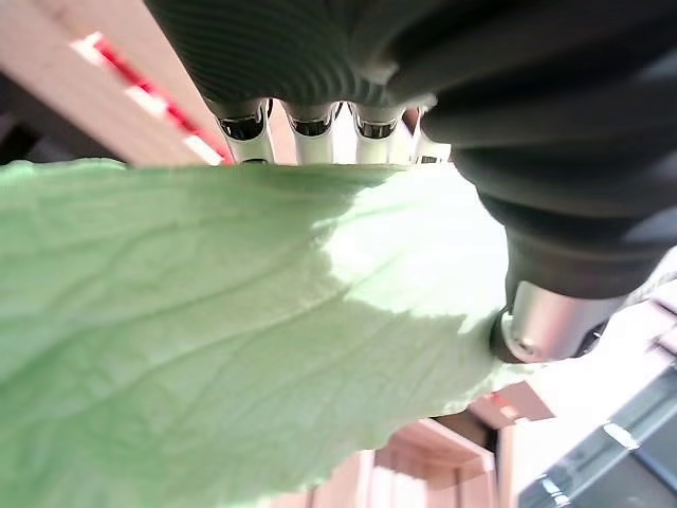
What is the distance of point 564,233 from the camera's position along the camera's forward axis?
6.3cm

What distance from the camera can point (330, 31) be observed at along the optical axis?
6.0cm

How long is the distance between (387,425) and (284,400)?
0.035 metres

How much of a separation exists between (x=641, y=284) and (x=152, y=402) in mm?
119

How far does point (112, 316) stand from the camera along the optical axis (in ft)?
0.307

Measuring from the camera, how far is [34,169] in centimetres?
9.8

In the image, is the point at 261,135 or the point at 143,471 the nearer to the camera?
the point at 143,471

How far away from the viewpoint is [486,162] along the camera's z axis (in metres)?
0.063

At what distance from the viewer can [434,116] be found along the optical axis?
0.206ft

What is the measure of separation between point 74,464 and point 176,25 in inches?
4.04

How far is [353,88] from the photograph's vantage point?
83mm

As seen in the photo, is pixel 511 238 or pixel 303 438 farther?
pixel 303 438

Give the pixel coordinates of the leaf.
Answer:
[213,318]

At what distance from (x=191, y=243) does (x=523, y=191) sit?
0.283 feet

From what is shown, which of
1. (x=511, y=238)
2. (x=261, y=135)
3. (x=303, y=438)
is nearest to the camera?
(x=511, y=238)

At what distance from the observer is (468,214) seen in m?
0.125

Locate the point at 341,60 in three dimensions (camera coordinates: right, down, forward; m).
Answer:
(-0.001, -0.045, 0.070)

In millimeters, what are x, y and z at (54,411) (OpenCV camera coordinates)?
(-73, 35, 84)
